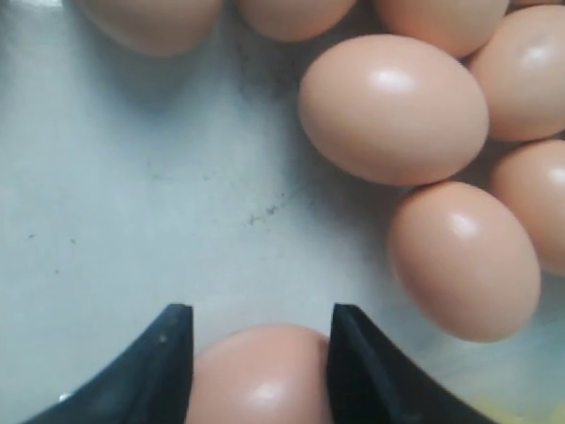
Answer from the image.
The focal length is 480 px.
Gripper needs to go left or right to reach the brown oval egg @ (x=462, y=256)?
right
In gripper-forward terms, how far away is the brown oval egg @ (x=462, y=256) from the tips? In mm, please.
20
